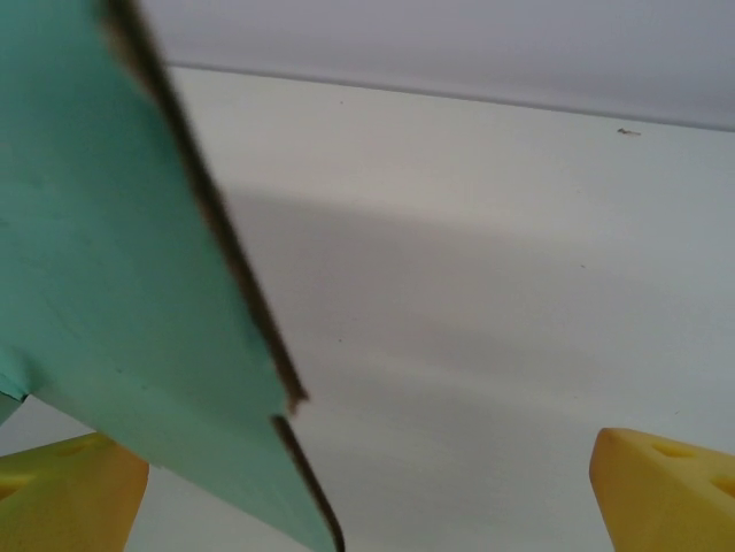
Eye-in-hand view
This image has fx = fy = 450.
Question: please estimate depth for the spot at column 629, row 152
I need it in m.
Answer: 0.372

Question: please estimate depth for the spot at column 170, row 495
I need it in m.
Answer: 0.211

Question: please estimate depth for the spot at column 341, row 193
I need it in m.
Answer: 0.351

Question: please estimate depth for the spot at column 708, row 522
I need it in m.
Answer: 0.064

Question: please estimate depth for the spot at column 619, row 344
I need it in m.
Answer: 0.255

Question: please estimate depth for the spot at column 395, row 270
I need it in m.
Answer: 0.297

